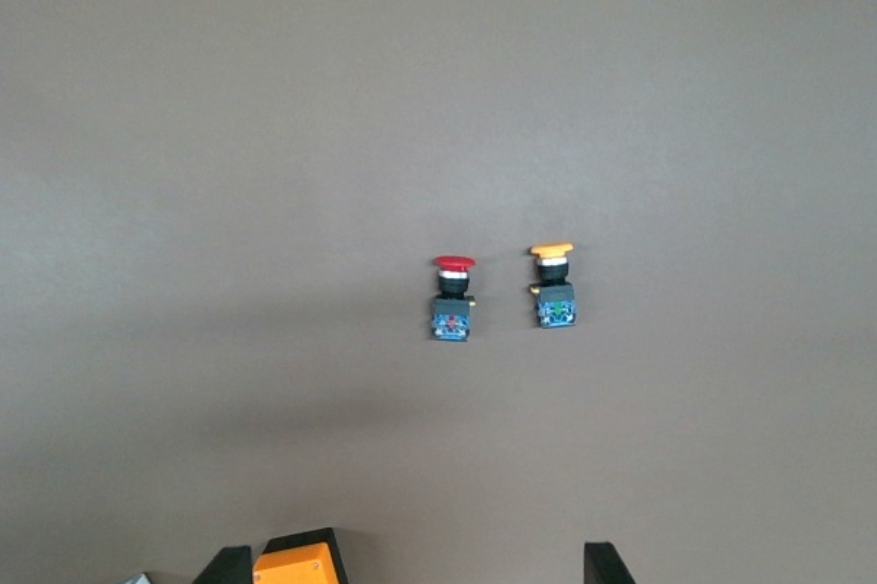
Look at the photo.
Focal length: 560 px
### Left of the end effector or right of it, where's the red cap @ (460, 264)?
Right!

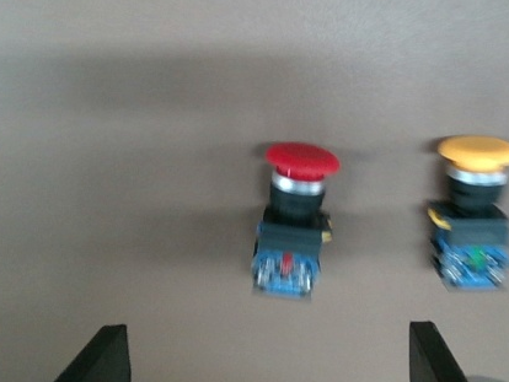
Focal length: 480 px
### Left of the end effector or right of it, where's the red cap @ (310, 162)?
Right!

